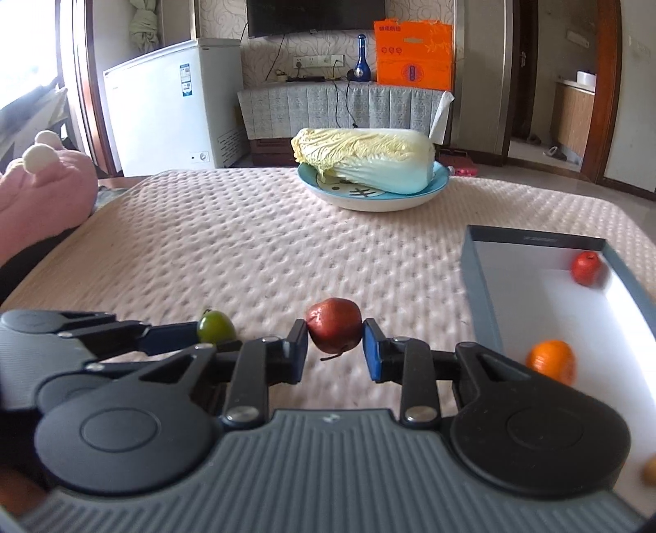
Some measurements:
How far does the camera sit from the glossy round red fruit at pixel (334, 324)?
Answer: ~0.128 m.
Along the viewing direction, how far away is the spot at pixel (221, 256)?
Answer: ~0.295 m.
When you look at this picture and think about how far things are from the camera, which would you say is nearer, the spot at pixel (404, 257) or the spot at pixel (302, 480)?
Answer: The spot at pixel (302, 480).
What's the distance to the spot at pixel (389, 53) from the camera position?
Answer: ~1.325 m.
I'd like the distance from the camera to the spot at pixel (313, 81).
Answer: ~1.688 m.
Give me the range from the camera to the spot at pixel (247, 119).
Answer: ~1.679 m.
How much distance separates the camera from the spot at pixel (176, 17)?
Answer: ~1.574 m.
